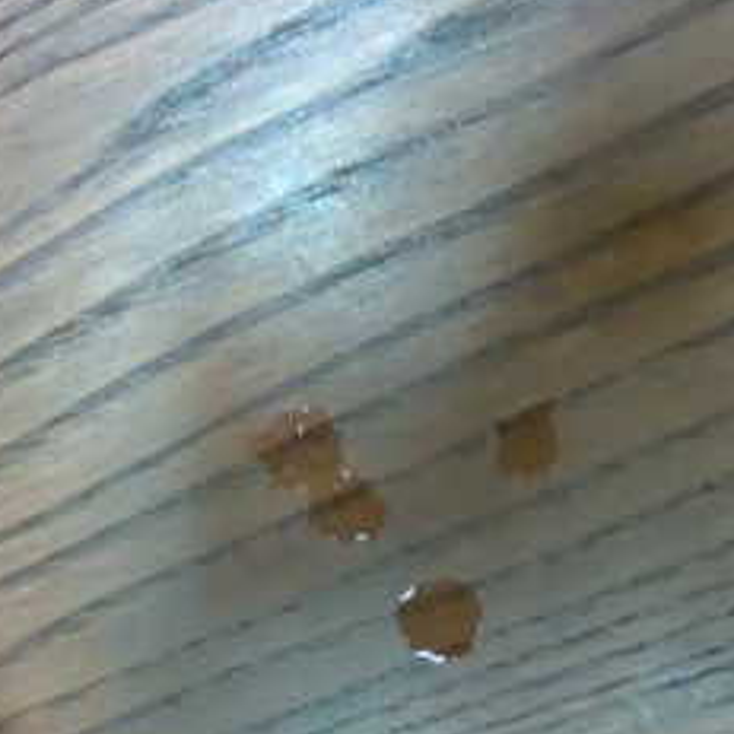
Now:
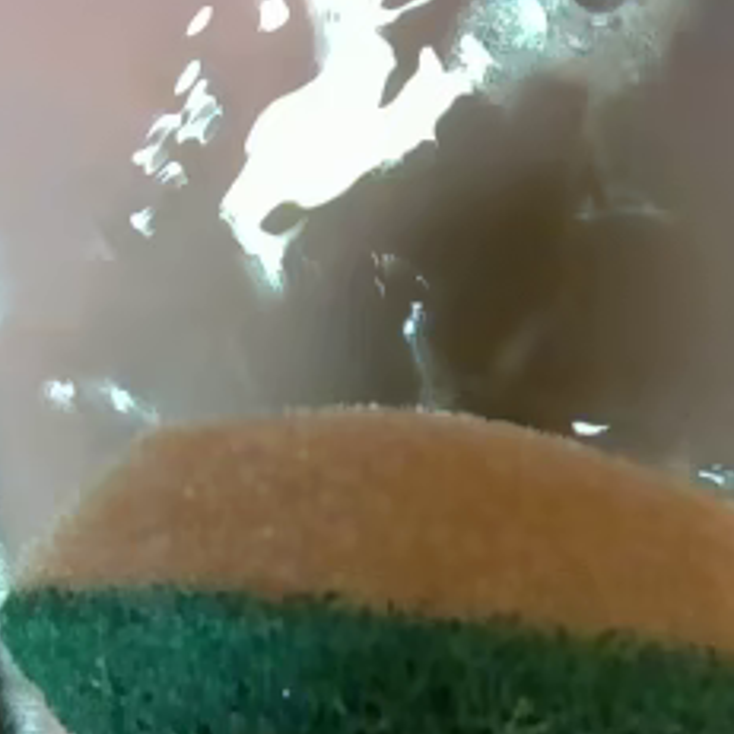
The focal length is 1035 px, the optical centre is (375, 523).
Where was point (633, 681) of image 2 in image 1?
moved
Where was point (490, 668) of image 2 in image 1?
moved
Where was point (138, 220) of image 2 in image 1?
out of view
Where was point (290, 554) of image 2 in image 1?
out of view
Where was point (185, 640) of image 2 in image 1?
out of view
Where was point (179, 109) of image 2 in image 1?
out of view
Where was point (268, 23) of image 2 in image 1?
out of view
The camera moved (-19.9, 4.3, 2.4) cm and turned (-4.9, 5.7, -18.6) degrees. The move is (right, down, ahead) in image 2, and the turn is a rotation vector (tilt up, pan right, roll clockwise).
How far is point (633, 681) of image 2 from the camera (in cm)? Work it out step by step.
Same point in image 1: it moved, so can't triangulate
Depth ~ 6.4 cm
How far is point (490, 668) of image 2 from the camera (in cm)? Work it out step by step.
Same point in image 1: it moved, so can't triangulate
Depth ~ 6.3 cm
